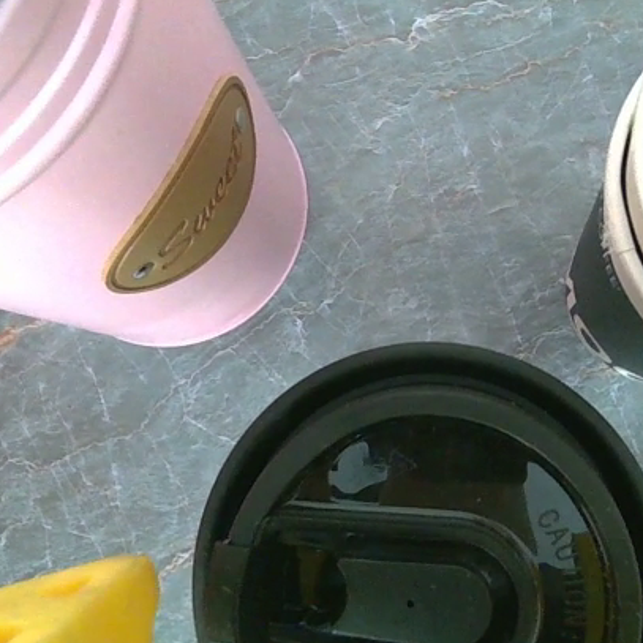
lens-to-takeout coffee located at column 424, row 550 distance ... 10.3 cm
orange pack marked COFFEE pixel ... not in view
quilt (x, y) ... not in this picture
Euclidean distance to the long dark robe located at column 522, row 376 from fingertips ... no long dark robe in view
